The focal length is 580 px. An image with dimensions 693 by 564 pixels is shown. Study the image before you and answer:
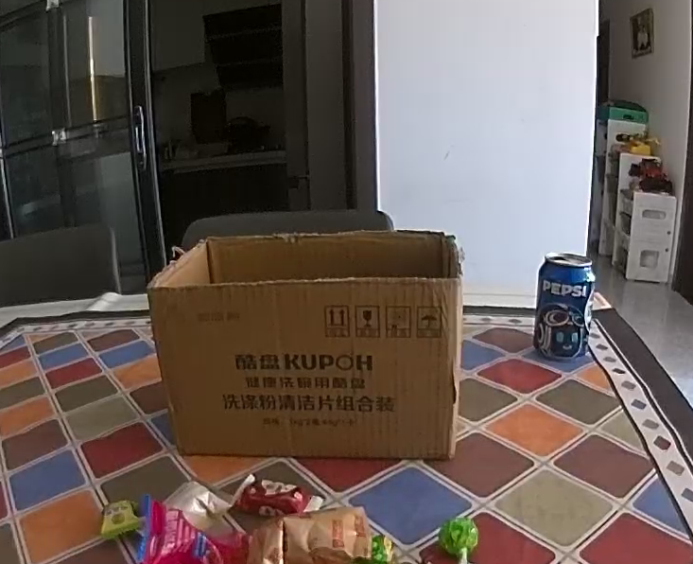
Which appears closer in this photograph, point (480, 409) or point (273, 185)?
point (480, 409)

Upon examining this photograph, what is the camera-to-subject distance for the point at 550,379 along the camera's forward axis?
22.30 inches

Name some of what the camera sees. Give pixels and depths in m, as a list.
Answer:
- open cardboard box (308, 362): 0.421 m
- tan chip bag (318, 537): 0.304 m
- Pepsi can (565, 320): 0.596 m
- green lollipop (461, 537): 0.323 m

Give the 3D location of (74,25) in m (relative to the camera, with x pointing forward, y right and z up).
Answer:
(1.736, -0.932, 0.941)

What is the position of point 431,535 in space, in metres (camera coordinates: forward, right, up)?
(0.355, 0.056, -0.165)

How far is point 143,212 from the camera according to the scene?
184.9 cm

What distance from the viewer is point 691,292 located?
3250mm

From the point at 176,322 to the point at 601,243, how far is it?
4.04 metres

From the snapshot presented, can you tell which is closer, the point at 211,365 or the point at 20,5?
the point at 211,365

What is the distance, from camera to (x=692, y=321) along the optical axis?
2.82 m

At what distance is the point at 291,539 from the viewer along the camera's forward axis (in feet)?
1.01

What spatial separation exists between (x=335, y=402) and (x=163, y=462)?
16.2cm

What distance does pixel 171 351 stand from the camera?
43.2 centimetres

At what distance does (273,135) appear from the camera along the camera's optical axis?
372.2 centimetres

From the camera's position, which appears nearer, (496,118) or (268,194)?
(496,118)

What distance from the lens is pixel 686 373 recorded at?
2193 mm

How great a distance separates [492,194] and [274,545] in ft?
4.63

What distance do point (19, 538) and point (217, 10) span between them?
3791 mm
